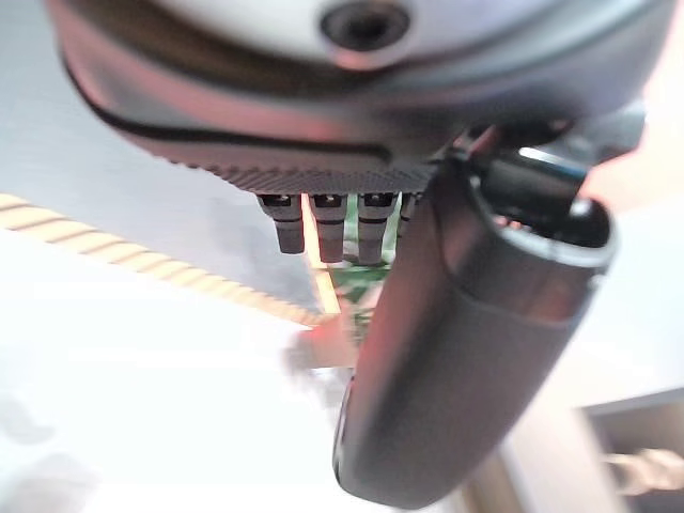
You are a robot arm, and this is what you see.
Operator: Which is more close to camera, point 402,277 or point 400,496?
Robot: point 402,277
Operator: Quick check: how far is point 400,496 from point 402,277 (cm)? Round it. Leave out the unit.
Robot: 6
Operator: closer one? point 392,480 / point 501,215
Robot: point 501,215
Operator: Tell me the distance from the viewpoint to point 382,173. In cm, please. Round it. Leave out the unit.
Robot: 7
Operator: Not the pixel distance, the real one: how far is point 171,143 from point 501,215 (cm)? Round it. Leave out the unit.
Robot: 6
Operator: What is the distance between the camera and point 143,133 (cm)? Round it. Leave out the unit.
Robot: 6
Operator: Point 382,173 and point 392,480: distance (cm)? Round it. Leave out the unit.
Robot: 7
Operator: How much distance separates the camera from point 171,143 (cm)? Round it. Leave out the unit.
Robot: 6
